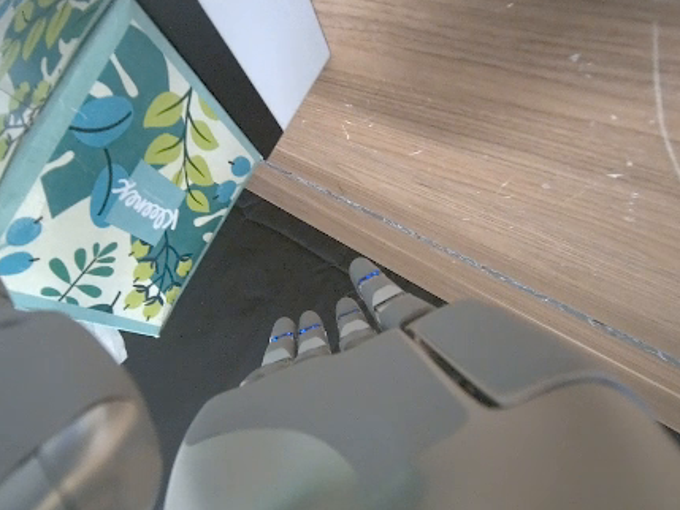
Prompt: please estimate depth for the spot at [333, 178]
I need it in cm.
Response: 45.3 cm

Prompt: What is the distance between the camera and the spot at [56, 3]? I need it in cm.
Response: 14.4 cm

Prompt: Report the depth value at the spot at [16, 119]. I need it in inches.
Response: 5.0 in

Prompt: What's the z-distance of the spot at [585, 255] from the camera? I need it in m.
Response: 0.286 m

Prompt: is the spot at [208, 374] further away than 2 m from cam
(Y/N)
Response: N

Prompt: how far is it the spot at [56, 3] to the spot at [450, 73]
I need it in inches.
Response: 7.5 in

